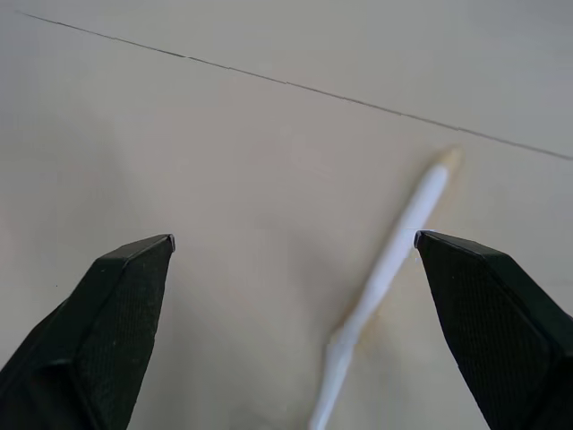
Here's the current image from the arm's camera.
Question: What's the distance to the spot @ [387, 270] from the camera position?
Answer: 15.3 centimeters.

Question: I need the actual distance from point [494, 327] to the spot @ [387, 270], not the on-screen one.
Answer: 8.7 centimeters.

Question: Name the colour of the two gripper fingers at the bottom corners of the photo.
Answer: Black or very dark

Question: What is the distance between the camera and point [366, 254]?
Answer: 17.2 centimeters.

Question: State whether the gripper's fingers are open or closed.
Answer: The gripper's fingers are open, with a wide gap between them.

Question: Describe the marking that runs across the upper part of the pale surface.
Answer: A thin dark line runs diagonally across the surface.

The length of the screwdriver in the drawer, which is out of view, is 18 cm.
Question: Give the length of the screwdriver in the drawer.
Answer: The screwdriver in the drawer is 18 cm long.

